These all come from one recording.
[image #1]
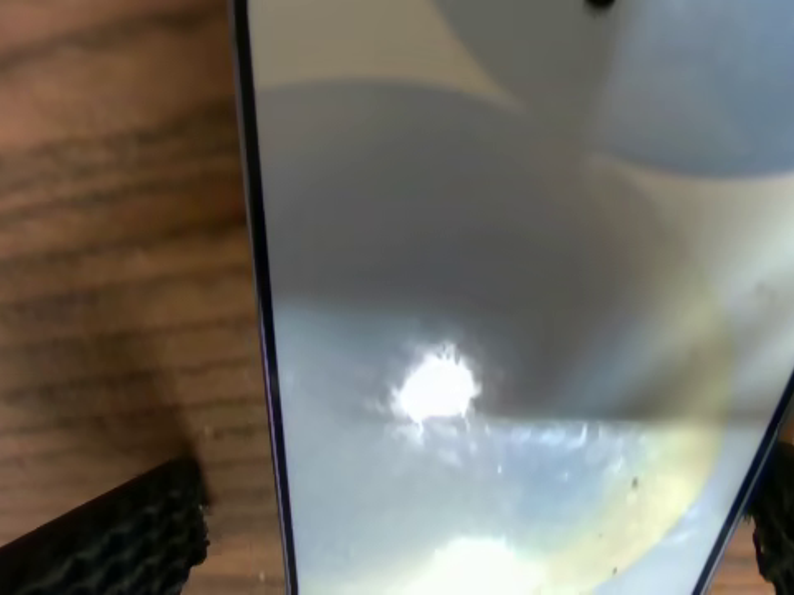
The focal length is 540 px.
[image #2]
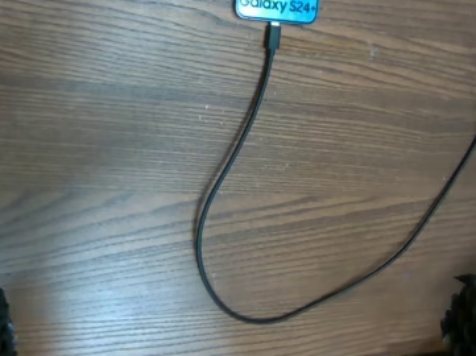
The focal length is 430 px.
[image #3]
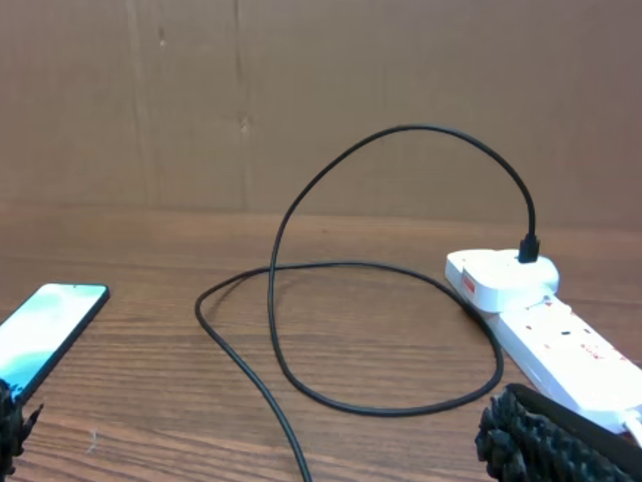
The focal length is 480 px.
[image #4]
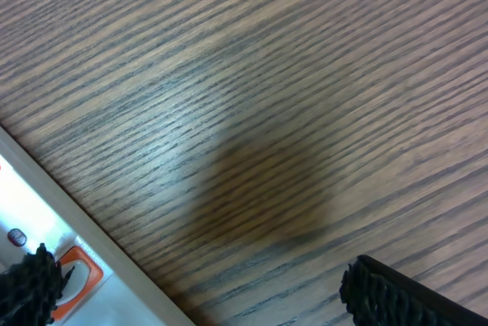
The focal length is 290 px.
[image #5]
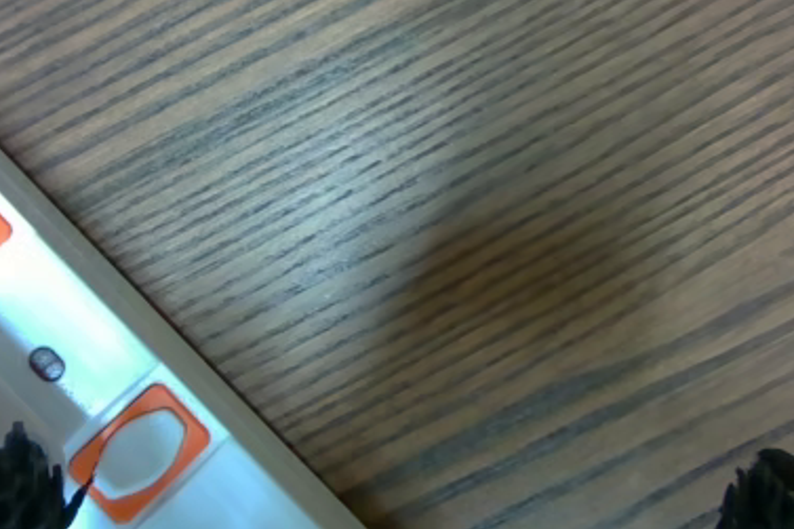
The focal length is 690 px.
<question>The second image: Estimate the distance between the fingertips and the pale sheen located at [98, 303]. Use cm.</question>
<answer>32.6</answer>
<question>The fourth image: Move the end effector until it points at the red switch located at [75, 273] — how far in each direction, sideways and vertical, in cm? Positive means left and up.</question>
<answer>(4.7, -0.6)</answer>
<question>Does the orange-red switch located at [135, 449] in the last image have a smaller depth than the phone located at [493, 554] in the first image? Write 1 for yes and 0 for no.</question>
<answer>0</answer>
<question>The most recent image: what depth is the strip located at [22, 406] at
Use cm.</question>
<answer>10.8</answer>
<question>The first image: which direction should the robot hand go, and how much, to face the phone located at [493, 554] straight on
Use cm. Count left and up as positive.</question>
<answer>(-0.7, -1.0)</answer>
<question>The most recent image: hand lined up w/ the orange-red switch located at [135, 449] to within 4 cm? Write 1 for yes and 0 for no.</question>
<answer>0</answer>
